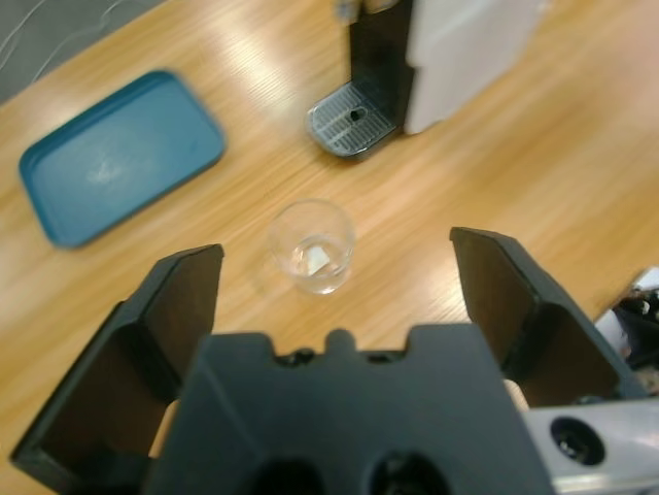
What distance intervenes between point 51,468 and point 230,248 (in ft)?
1.00

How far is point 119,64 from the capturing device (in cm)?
42.0

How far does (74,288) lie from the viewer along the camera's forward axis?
338mm

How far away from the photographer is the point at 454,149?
14.29 inches

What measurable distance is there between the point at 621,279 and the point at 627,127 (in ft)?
0.65

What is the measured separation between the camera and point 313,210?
13.06 inches

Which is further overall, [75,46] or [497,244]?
[75,46]

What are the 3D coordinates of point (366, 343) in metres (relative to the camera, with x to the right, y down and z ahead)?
(0.030, 0.078, 0.311)

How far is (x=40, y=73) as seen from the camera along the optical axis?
1445 millimetres

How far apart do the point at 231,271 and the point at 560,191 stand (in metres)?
0.38

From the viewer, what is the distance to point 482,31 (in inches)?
11.03

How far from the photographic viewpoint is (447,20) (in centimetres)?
24.0

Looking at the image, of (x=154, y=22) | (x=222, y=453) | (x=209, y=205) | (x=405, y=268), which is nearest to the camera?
(x=222, y=453)

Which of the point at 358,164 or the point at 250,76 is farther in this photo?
the point at 250,76

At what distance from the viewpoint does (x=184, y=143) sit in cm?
38.0

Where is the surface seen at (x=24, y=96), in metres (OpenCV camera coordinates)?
(-0.444, -0.243, 0.413)

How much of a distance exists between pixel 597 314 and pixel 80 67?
72.0cm

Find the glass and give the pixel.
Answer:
[311, 245]
